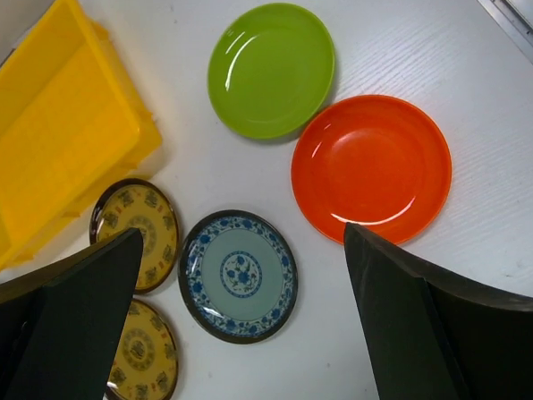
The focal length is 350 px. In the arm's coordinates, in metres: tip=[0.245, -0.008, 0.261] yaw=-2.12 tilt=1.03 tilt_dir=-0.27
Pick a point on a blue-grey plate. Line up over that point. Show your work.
Blue-grey plate: pixel (238, 275)
Where the gripper would land: (346, 224)
Error right in the image ≈ -0.124 m
Error up in the image ≈ -0.057 m
Image right, in the arm's axes = (cos(yaw), sin(yaw)) = (cos(-2.12), sin(-2.12)) = (-0.522, -0.853)
Image up, in the arm's axes = (-sin(yaw), cos(yaw)) = (0.853, -0.522)
Move = error right * image right + error up * image up = -0.124 * (-0.522, -0.853) + (-0.057) * (0.853, -0.522) = (0.016, 0.136) m
Target = tip + move = (0.245, -0.008) + (0.016, 0.136) = (0.261, 0.128) m
Length of the move = sqrt(0.016^2 + 0.136^2) = 0.137 m
Lined up to begin with (within 0.02 m)? 0.137 >= 0.02, so no
